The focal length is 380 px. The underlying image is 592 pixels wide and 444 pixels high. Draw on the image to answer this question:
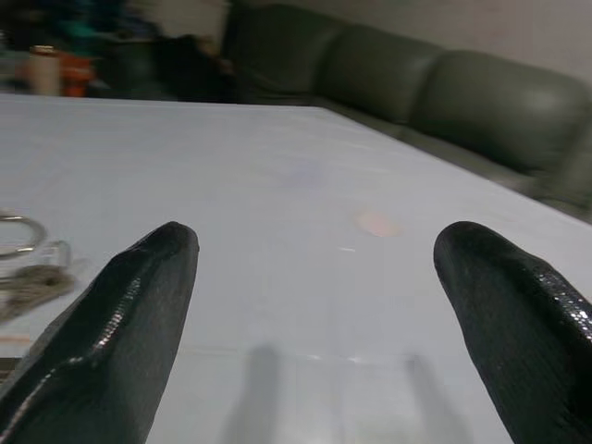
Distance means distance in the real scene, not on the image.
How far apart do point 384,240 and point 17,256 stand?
11.05 inches

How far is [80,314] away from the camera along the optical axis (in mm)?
61

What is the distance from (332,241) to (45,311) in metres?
0.211

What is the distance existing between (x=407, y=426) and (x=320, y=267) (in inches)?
4.96

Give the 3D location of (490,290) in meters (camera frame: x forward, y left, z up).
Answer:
(0.078, -0.041, -0.015)

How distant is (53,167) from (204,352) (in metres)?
0.230

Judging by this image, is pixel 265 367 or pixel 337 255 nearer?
pixel 265 367

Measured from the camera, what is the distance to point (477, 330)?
8.3cm

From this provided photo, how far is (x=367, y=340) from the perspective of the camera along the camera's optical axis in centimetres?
22.9

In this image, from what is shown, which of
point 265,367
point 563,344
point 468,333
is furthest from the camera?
point 265,367

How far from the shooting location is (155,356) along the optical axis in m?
0.071

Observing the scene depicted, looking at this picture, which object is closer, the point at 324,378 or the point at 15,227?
the point at 324,378

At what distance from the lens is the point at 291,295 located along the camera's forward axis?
0.248 m

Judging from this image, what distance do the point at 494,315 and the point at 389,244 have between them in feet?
0.909

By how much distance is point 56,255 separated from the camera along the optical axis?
22.2 cm

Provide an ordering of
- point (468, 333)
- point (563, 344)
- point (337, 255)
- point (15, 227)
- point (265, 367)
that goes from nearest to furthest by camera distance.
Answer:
1. point (563, 344)
2. point (468, 333)
3. point (265, 367)
4. point (15, 227)
5. point (337, 255)

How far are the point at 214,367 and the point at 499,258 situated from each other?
0.150 m

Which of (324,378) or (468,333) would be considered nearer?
(468,333)

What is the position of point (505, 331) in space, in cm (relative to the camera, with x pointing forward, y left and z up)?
(7.3, -4.1, -2.2)

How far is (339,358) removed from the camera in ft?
0.691

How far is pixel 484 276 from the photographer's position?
3.16 inches

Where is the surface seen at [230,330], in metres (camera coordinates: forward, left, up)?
(0.208, 0.035, -0.062)

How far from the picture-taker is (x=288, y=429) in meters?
0.167
